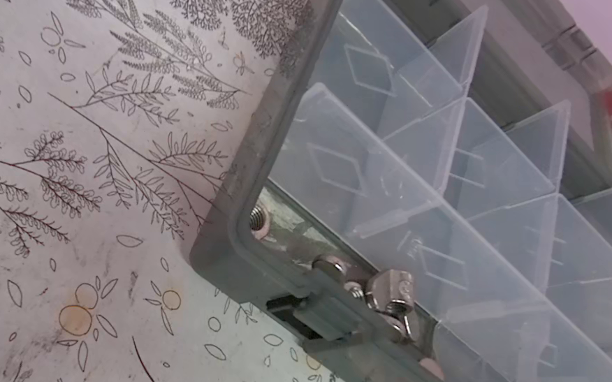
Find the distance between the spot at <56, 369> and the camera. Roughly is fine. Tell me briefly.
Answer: About 15 cm.
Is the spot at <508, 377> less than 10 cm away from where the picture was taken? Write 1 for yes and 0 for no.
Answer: 0
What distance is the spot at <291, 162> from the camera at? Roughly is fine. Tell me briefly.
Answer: Looks like 23 cm.
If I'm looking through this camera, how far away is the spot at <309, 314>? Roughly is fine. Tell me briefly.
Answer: The spot at <309, 314> sits about 19 cm away.
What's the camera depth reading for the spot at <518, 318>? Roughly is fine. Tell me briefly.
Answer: Close to 25 cm.
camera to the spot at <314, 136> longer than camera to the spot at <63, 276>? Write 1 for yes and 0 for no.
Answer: 1
